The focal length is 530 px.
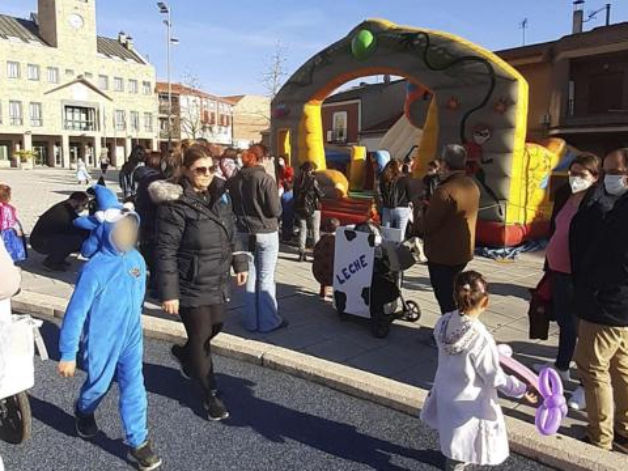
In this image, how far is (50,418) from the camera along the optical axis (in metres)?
3.85

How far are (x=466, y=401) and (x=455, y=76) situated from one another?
9.16m

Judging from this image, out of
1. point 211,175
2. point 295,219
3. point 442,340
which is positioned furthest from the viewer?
point 295,219

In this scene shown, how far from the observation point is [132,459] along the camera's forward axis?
3.24 m

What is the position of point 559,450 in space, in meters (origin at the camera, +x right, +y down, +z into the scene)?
(1.47, 1.29, 3.10)

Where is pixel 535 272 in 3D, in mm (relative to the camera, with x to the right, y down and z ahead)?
(3802, 638, 8874)

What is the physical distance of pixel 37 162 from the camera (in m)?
54.1

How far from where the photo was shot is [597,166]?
398 cm

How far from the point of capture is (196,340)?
3.74 meters

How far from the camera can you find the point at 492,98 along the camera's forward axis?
10.2m

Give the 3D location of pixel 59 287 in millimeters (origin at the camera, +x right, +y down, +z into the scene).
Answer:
(-3475, 708, 7505)

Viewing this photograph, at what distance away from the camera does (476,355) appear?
279cm

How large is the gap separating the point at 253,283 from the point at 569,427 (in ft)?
10.7

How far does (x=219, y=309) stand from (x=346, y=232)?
2486 millimetres

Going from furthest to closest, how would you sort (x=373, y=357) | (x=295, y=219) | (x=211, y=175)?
(x=295, y=219), (x=373, y=357), (x=211, y=175)

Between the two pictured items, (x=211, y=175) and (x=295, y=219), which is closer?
(x=211, y=175)

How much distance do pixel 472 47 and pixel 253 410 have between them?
916 centimetres

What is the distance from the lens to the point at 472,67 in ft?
34.3

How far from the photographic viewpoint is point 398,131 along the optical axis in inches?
786

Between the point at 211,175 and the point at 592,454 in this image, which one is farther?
the point at 211,175

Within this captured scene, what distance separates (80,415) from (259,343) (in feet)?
6.01

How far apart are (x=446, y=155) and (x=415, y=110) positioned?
13.2 m
